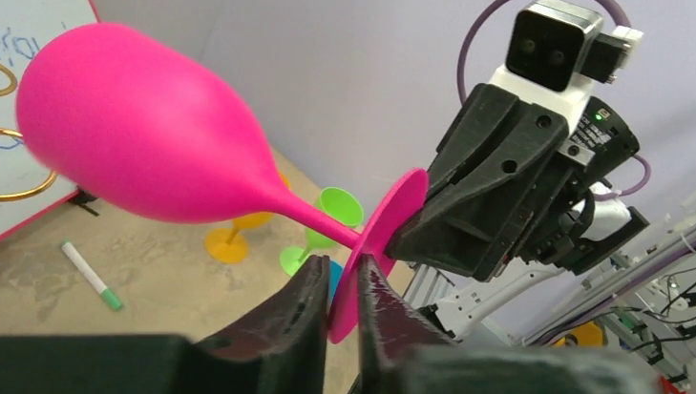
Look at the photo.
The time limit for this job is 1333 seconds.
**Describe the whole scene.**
A bright pink plastic wine glass is held sideways by its base between a black robot gripper and the jaws at the bottom of the view. Behind it, yellow and green glasses and a marker are on a beige surface, with part of a whiteboard at the left. A plain pale wall fills the background, and cables and metal framing are at the right.

**Need depth of pixel (263,268) from the camera.**
about 0.725 meters

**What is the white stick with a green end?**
A marker

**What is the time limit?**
1333 seconds

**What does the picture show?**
A robot gripper holds a pink wine glass by its base above a surface with other colorful glasses and a marker.

